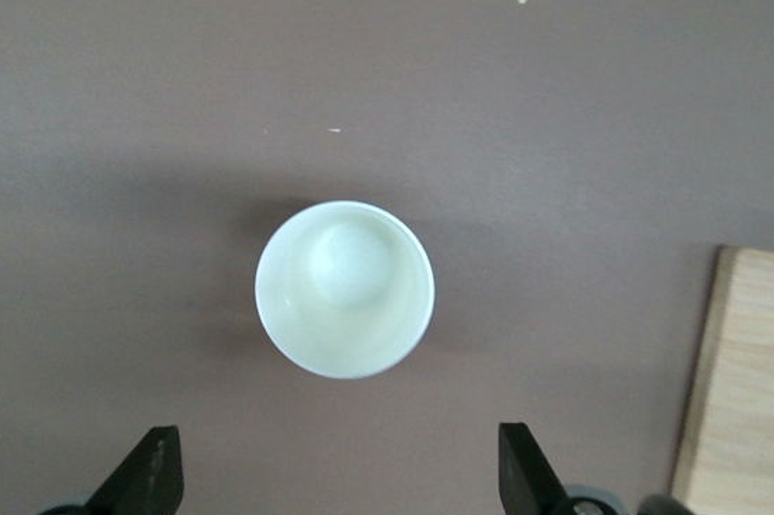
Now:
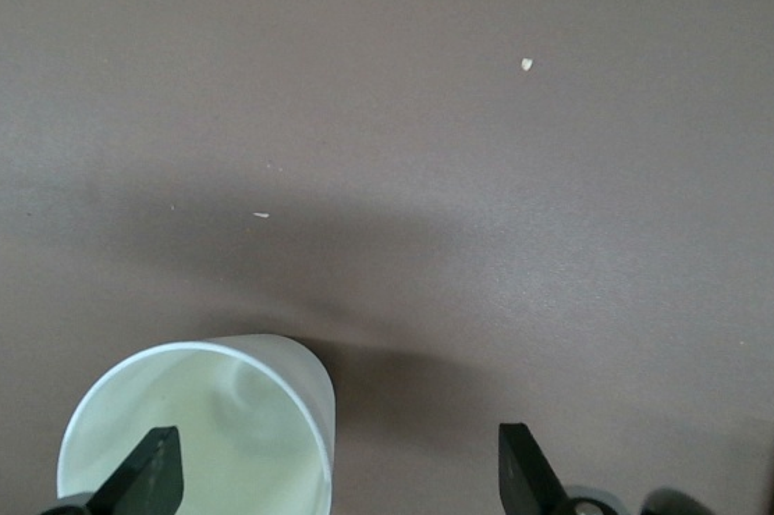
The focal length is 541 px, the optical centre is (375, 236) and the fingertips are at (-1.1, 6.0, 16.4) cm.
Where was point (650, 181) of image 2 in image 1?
[618, 80]
